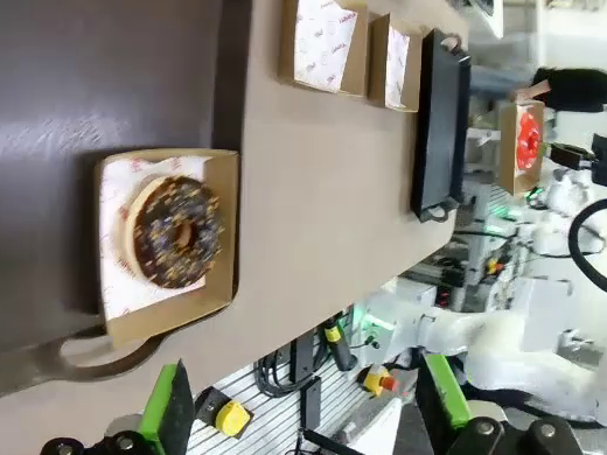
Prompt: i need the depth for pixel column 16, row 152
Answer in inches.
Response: 9.4 in

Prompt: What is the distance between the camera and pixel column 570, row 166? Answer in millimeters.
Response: 596 mm

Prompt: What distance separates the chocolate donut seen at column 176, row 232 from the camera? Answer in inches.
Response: 12.9 in

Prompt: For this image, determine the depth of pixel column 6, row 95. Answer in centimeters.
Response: 22.2 cm

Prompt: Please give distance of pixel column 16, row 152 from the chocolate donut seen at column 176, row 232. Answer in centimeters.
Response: 14.1 cm

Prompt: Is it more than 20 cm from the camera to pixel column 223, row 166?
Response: yes

